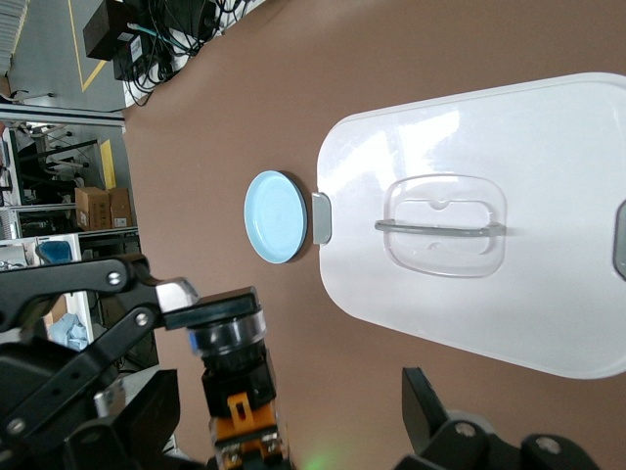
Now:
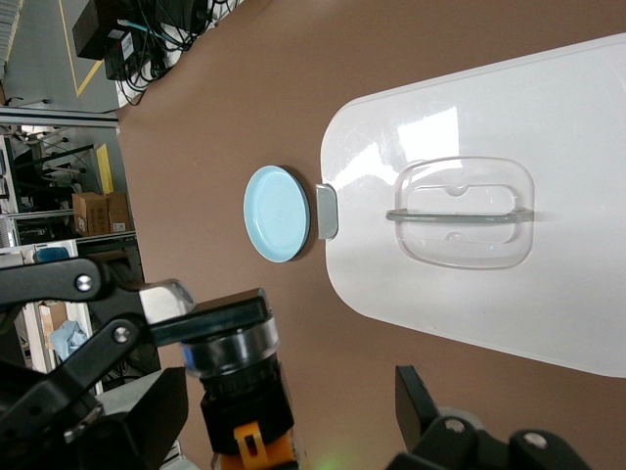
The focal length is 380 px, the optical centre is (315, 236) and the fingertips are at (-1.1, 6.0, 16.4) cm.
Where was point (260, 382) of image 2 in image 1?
[249, 362]
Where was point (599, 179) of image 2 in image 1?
[562, 200]
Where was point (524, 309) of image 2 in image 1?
[497, 315]
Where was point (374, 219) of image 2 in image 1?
[364, 228]
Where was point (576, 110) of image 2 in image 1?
[544, 137]
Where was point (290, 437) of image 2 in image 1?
[273, 406]
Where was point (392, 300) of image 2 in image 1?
[378, 302]
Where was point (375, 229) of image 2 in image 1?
[365, 237]
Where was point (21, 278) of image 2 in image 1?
[65, 273]
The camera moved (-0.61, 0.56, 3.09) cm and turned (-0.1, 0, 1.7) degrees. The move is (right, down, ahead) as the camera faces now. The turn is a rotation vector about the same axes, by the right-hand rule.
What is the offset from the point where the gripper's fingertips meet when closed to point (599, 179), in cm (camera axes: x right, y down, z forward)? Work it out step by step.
In image 1: (562, 200)
Lens distortion: small
Without the rotation = (562, 200) rotated by (0.1, 0, -1.7) degrees = (561, 192)
Shift in x = 561 - 599 = -38 px
Pixels from centre = 561 - 315 = 246 px
Depth = (focal length * move right - pixels from centre * move ahead) / shift = (380 * (-0.61) - 246 * 3.09) / (-38) = (-231.8 - 760.14) / (-38) = -991.94 / (-38) = 26.1 cm
Right of the camera: about 19.8 cm
Down from the camera: about -4.0 cm
From the fingertips = (right, down, depth) - fingertips = (19.8, -4.0, 26.1) - (-1.1, 6.0, 16.4) = (20.9, -10.0, 9.7) cm
Would the fingertips close on that exact spot? no
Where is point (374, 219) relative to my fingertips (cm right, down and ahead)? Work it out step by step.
In image 1: (364, 228)
Lens distortion: small
Without the rotation = (364, 228) rotated by (0.1, 0, -1.7) degrees = (364, 226)
Shift in x = 364 - 374 = -10 px
Pixels from centre = 364 - 315 = 49 px
Depth = (focal length * move right - pixels from centre * move ahead) / shift = (380 * (-0.61) - 49 * 3.09) / (-10) = (-231.8 - 151.41) / (-10) = -383.21 / (-10) = 38.3 cm
Right of the camera = (x - centre x) * depth / focal length = (374 - 315) * 38.3 / 380 = 5.9 cm
Down from the camera = (y - centre y) * depth / focal length = (219 - 236) * 38.3 / 380 = -1.7 cm
From the fingertips = (right, down, depth) - fingertips = (5.9, -1.7, 38.3) - (-1.1, 6.0, 16.4) = (7.0, -7.7, 21.9) cm
Would the fingertips close on that exact spot? no
